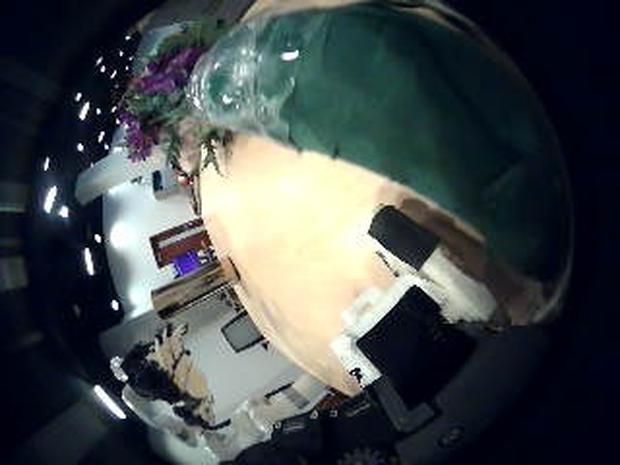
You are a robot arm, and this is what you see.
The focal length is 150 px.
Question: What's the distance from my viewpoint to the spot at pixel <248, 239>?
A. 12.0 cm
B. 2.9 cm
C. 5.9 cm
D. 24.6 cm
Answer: D

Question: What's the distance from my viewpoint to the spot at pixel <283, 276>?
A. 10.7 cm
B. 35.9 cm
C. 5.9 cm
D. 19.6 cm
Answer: D

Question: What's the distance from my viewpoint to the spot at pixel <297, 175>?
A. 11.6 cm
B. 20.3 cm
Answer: A

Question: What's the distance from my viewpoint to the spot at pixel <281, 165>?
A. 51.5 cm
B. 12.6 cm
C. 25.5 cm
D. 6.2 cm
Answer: B

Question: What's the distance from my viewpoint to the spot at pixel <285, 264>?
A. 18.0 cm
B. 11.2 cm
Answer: A

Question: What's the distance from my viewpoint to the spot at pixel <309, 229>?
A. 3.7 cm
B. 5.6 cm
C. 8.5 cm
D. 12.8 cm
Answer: D

